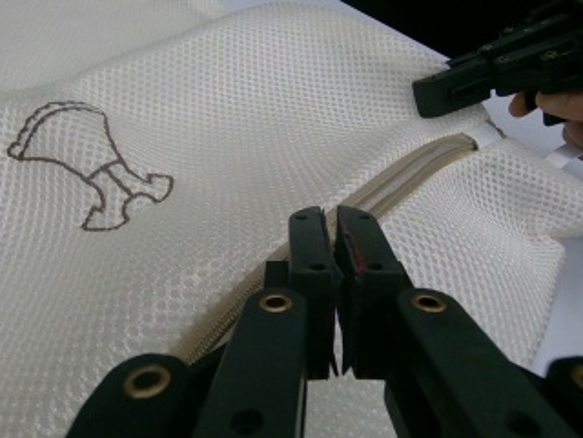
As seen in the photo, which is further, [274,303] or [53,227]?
[53,227]

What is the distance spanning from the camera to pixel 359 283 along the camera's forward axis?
0.077 meters

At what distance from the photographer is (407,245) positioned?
163 mm

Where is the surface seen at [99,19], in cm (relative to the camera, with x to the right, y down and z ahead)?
(-15.9, -16.5, 32.4)

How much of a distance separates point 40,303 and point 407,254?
0.145 meters

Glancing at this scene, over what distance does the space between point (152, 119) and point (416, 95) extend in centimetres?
15.7

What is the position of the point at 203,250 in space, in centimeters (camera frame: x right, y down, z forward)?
(-3.6, 1.3, 16.2)

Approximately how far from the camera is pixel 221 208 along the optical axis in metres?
0.191

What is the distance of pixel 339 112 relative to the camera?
238 millimetres

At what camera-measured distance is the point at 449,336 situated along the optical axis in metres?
0.062

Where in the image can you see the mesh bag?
(179, 274)

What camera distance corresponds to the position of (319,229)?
97mm

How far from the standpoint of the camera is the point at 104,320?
131 millimetres

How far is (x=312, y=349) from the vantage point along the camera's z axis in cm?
8.0

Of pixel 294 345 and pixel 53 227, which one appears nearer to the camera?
pixel 294 345

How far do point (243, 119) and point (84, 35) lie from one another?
0.170 m

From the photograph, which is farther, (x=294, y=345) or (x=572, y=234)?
(x=572, y=234)

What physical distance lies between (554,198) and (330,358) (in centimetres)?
16.7
